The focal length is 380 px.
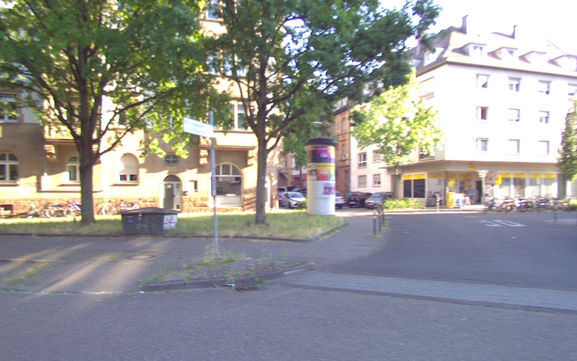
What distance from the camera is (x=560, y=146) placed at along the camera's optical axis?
32.2 metres

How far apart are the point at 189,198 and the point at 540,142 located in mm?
32990

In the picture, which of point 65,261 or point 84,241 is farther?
point 84,241

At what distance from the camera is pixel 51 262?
8111 millimetres

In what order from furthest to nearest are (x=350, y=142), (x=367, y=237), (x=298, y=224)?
1. (x=350, y=142)
2. (x=298, y=224)
3. (x=367, y=237)

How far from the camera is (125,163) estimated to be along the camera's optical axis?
989 inches

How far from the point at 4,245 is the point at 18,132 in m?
14.8

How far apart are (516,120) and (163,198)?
106 feet

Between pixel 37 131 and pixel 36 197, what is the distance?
398 centimetres

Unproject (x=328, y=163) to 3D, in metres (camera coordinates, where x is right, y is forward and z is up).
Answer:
(1.99, 19.09, 0.81)

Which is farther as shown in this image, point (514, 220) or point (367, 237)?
point (514, 220)

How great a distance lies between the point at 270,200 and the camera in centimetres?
2956

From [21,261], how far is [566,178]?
44410 mm

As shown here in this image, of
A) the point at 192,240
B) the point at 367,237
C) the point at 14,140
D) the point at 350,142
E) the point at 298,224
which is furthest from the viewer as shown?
the point at 350,142

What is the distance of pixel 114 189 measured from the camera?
972 inches

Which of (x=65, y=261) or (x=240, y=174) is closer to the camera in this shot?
(x=65, y=261)

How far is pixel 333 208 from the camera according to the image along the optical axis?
1931 centimetres

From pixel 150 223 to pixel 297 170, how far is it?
4600 cm

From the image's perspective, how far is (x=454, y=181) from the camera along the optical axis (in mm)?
33667

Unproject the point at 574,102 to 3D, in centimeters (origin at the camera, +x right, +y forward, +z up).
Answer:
(2794, 3813, 738)

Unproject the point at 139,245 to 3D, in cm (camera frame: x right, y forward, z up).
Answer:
(-411, 1025, -174)

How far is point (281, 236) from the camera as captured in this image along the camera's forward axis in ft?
35.5

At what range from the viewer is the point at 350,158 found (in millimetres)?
49845
